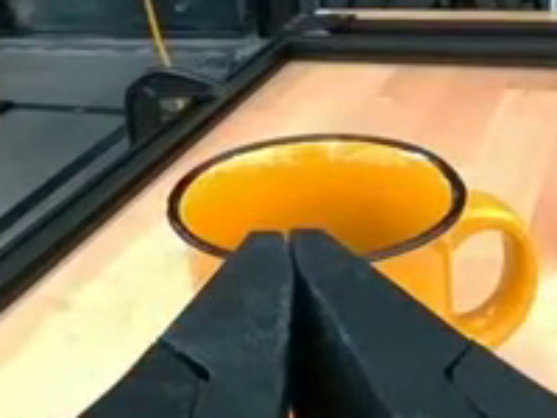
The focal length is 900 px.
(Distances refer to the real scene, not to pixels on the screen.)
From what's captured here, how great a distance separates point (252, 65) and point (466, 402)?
714 millimetres

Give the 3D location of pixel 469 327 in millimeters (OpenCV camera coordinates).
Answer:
(77, 47, 383)

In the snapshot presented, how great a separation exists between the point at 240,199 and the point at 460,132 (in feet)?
0.983

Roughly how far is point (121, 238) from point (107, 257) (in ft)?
0.076

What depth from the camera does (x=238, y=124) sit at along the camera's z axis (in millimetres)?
688

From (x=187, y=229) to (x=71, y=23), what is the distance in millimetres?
3621

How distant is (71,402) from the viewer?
39.2 centimetres

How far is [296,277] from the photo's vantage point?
93 millimetres

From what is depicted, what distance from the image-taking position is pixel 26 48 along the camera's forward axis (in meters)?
4.003

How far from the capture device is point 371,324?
82 millimetres

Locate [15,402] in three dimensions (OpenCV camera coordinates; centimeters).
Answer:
(-11.5, 8.4, 39.3)

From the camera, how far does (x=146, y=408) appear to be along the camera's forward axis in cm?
6.7

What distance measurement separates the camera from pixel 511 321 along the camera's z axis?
380 millimetres

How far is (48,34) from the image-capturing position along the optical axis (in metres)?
3.814

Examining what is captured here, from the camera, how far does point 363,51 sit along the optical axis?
0.799 meters

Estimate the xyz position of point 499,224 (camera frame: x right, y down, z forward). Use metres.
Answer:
(0.084, 0.005, 0.358)

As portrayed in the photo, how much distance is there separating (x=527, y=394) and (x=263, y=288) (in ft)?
0.094
